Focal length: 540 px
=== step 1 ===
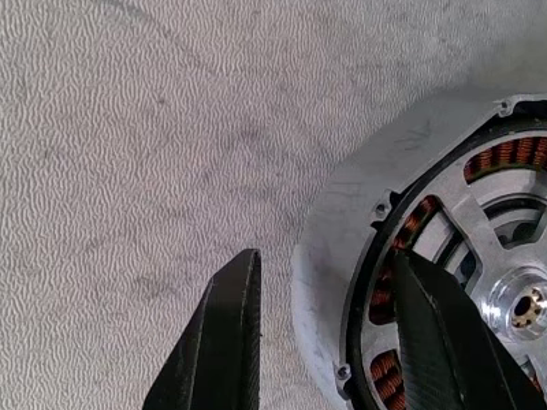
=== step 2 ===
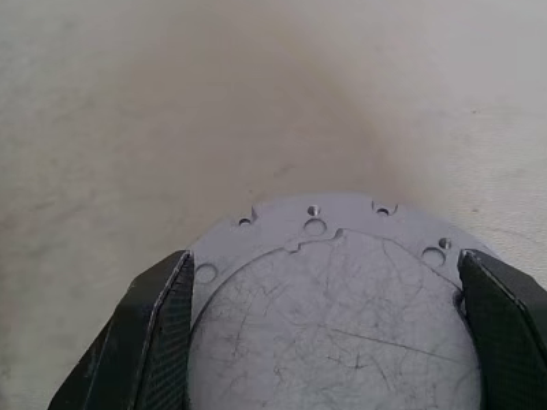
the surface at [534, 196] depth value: 5.3 inches
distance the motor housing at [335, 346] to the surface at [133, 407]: 1.5 inches
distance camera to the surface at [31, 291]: 5.3 inches
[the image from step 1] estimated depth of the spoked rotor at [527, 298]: 4.6 inches
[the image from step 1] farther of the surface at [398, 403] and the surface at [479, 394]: the surface at [398, 403]
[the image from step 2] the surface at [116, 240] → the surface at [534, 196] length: 4.2 inches
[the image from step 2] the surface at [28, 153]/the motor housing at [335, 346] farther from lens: the surface at [28, 153]
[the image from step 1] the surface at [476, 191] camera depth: 4.3 inches
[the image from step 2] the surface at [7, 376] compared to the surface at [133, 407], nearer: the surface at [133, 407]
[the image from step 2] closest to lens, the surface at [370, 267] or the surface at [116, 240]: the surface at [370, 267]
